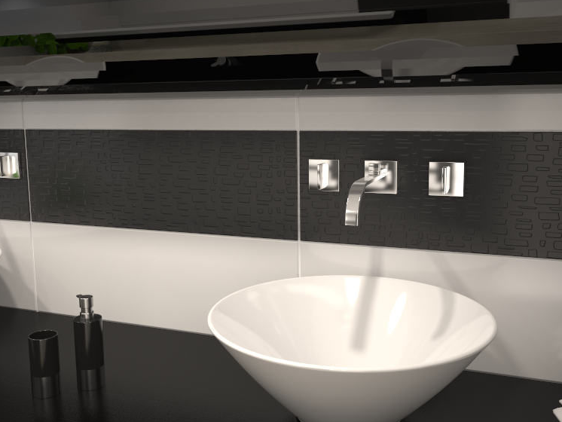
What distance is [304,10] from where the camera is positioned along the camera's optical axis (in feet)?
4.37

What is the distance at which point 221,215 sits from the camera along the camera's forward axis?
1.76 metres

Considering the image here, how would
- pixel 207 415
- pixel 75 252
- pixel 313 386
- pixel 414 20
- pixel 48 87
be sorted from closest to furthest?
pixel 313 386 < pixel 414 20 < pixel 207 415 < pixel 48 87 < pixel 75 252

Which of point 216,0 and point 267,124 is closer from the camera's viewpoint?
point 216,0

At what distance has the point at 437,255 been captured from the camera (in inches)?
61.7

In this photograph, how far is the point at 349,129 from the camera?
5.24 ft

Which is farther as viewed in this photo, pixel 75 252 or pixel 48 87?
pixel 75 252

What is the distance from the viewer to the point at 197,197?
177 centimetres

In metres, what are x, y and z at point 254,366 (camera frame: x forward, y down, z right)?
(1.16, 0.27, -0.05)

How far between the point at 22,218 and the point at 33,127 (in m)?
0.28

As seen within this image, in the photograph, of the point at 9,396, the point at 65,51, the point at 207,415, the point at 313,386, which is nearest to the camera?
the point at 313,386

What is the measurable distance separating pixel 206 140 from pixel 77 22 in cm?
43

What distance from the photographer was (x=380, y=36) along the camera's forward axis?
1.30 m

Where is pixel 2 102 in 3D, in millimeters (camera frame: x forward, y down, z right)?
(1960, -322, -829)

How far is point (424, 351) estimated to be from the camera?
55.7 inches

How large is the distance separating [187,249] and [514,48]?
0.98 meters

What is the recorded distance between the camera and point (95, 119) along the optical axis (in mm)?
1850

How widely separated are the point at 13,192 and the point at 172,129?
23.3 inches

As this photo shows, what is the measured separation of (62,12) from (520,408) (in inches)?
52.4

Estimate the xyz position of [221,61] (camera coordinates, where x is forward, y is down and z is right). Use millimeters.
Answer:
(1457, -328, -130)

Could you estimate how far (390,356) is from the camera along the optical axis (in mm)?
1468

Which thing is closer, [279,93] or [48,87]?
[279,93]

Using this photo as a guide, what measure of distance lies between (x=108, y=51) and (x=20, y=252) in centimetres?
80
